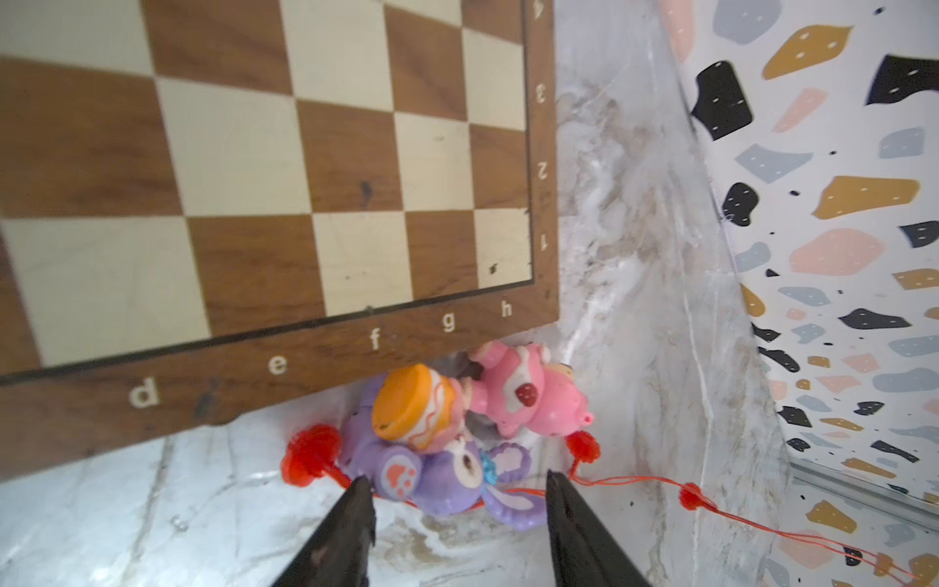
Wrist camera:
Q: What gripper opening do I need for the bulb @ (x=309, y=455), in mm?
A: 17
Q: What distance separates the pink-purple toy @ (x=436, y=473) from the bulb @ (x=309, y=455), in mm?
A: 43
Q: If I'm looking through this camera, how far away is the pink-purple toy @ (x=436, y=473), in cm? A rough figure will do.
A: 11
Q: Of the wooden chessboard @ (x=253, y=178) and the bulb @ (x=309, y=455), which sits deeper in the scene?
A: bulb
